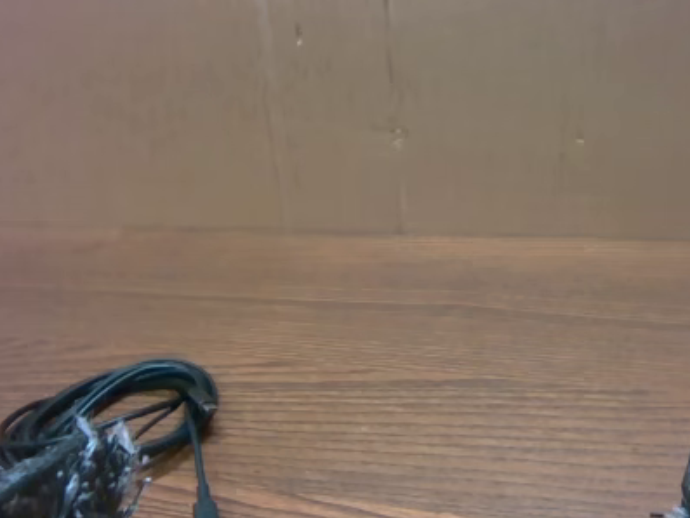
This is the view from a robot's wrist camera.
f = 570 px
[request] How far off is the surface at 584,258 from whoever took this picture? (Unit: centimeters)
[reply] 55.1
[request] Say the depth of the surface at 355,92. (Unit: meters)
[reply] 0.612
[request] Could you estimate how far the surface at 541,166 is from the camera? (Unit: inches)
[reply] 22.7
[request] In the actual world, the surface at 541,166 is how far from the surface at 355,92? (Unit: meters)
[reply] 0.215
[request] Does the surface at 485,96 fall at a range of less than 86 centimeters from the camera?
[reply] yep
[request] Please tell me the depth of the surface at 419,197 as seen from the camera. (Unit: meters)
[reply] 0.637
